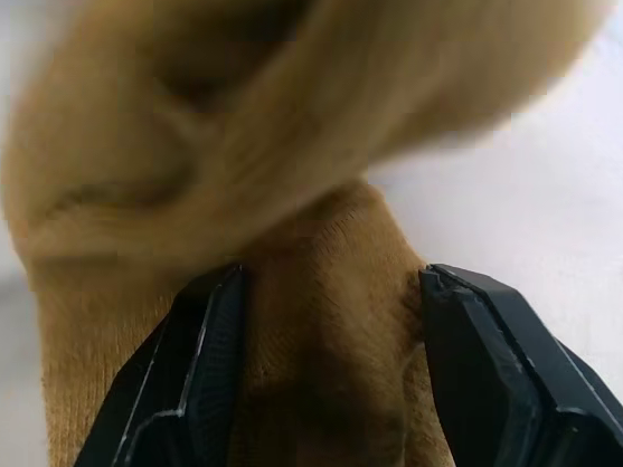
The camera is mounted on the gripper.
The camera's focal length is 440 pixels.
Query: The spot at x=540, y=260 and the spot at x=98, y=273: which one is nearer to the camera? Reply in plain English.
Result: The spot at x=98, y=273 is the nearer one.
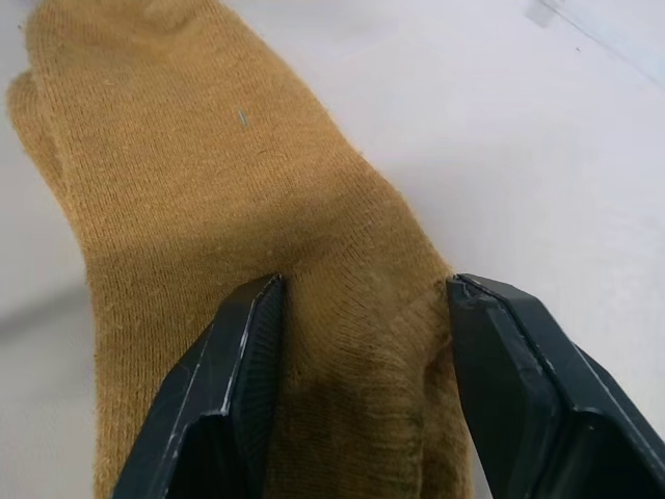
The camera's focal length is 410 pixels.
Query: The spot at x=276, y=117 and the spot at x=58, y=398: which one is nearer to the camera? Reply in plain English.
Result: The spot at x=58, y=398 is the nearer one.
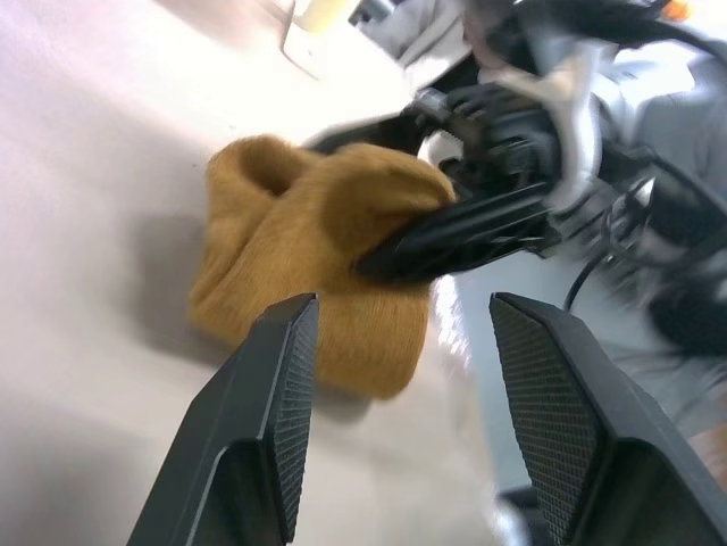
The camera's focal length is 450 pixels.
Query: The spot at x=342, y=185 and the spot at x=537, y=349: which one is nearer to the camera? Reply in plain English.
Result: The spot at x=537, y=349 is the nearer one.
